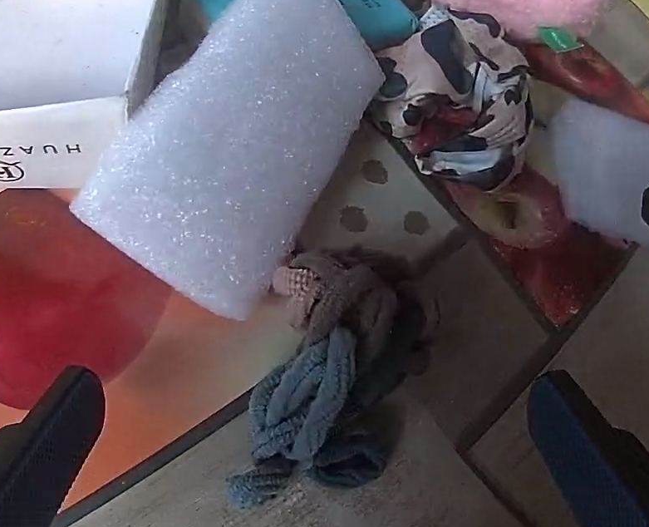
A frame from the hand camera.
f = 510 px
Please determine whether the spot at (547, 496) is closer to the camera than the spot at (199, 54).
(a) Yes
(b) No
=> (b) No
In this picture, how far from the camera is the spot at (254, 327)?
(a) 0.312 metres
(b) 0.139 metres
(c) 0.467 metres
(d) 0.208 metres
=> (b) 0.139 metres
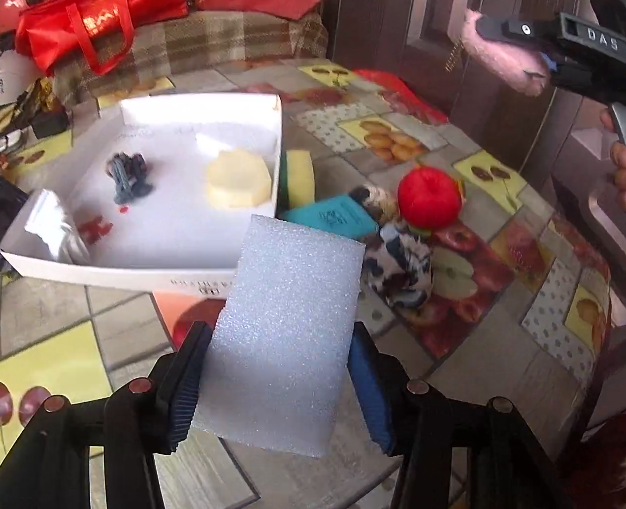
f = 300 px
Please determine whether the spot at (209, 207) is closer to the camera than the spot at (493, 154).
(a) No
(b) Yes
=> (b) Yes
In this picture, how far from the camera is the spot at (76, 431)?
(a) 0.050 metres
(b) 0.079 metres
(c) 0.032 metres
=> (a) 0.050 metres
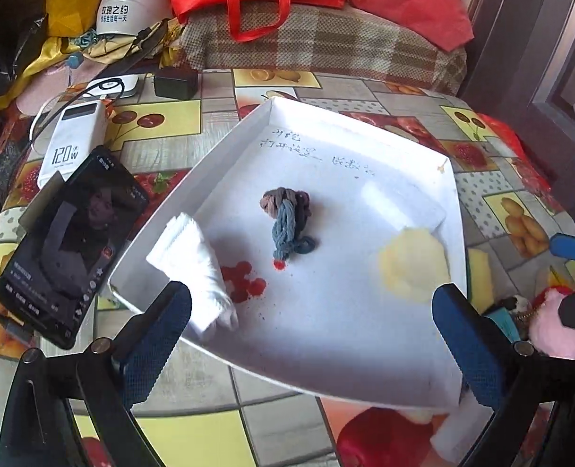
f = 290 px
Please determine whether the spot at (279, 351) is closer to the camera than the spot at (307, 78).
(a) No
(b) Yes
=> (b) Yes
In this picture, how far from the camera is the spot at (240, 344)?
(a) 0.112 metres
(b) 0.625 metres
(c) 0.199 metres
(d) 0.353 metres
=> (c) 0.199 metres
